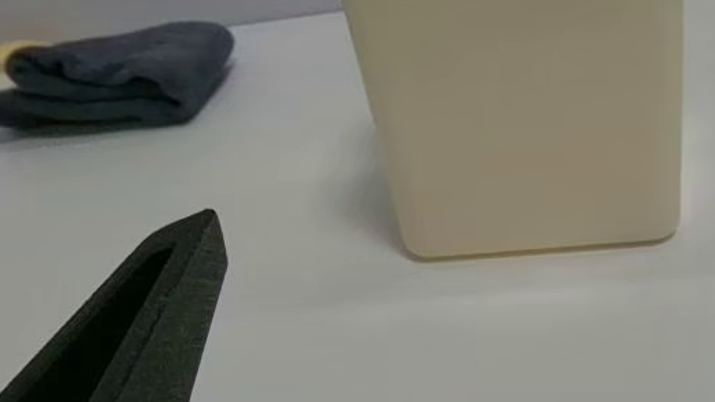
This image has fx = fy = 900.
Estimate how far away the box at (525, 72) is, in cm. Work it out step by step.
Physical size ≈ 10.8 cm
Edges: (369, 104), (682, 42)
Apparent size = √((682 − 369)² + (104 − 42)²) = 319 px
Depth = focal length × physical size / apparent size = 900 × 10.8 / 319 = 30.5 cm
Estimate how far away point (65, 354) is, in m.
0.09
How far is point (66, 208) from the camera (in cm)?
45.1
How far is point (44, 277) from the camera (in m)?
0.40
